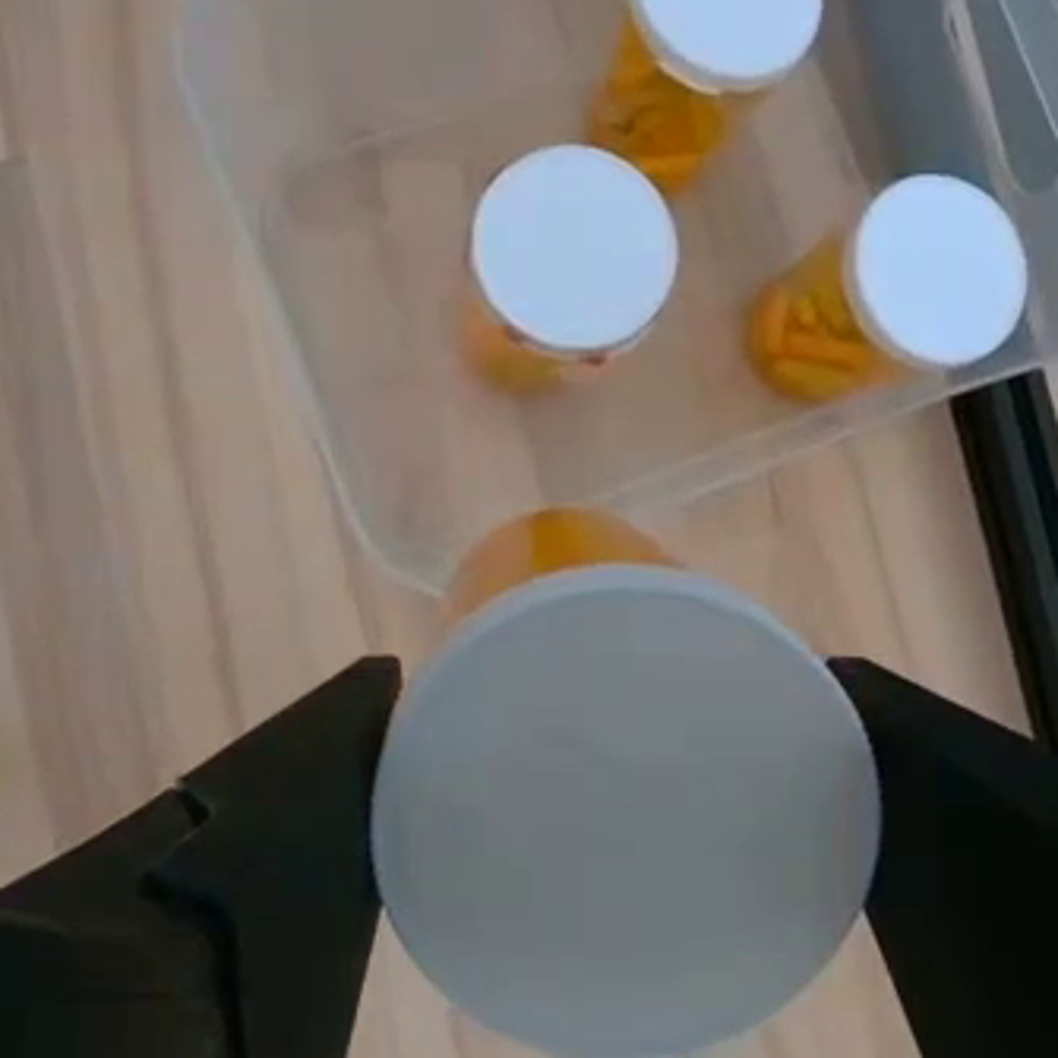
Slicing the image top to bottom at a point between the round white cap located at <630, 784> and the bottle located at <895, 307>, would the bottle located at <895, 307> be in the left or right half?
A: left
B: right
B: right
To tow the bottle located at <895, 307> farther from the round white cap located at <630, 784>, which way should the robot drag it, right or left?
A: left
B: right
B: right
